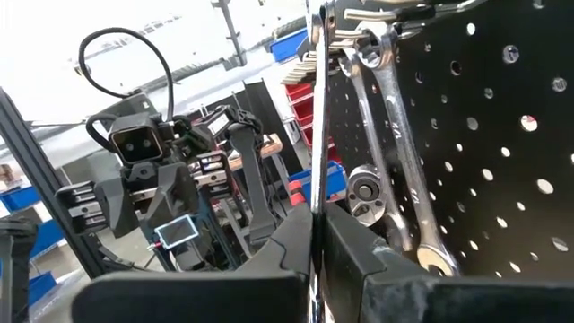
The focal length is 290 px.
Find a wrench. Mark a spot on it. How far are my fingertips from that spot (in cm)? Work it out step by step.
Where the fingertips would meet: at (315, 212), depth ≈ 10.9 cm
Wrench: at (435, 257), depth ≈ 13.8 cm
Ahead = object depth - fingertip depth = 13.8 - 10.9 = 2.9 cm
Right of the fingertips ≈ 6.0 cm
Down from the fingertips ≈ 2.7 cm
Total distance = sqrt(ahead^2 + right^2 + down^2) = sqrt(2.9^2 + 6.0^2 + 2.7^2) = 7.2 cm
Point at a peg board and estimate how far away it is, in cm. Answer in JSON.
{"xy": [485, 66], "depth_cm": 11.2}
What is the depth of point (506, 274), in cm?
15.4
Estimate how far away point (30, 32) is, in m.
2.973
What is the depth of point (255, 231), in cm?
63.1
